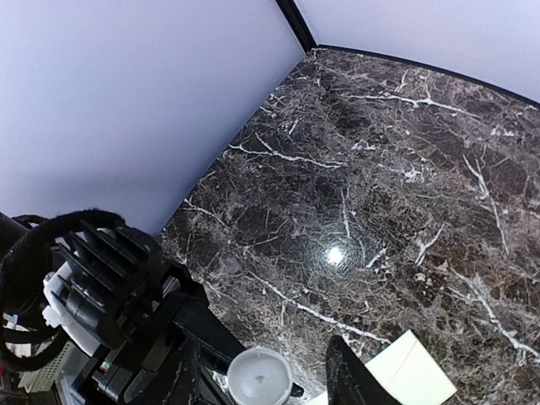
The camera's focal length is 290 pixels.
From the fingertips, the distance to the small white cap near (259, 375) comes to 0.5 inches.
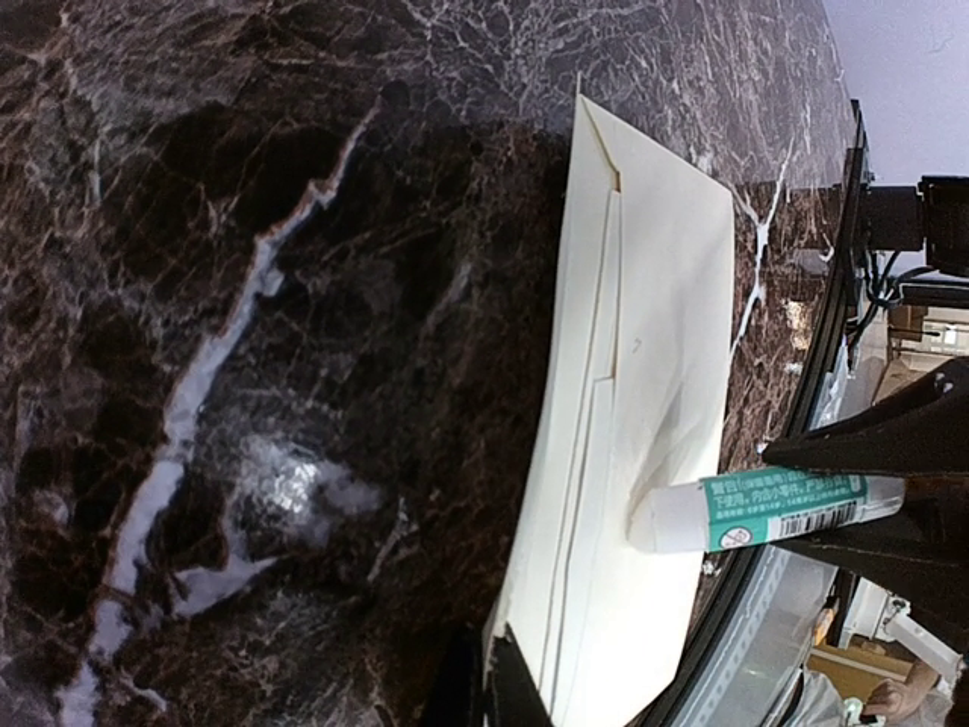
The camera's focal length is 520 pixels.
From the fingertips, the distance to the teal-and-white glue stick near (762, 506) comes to 3.6 inches.
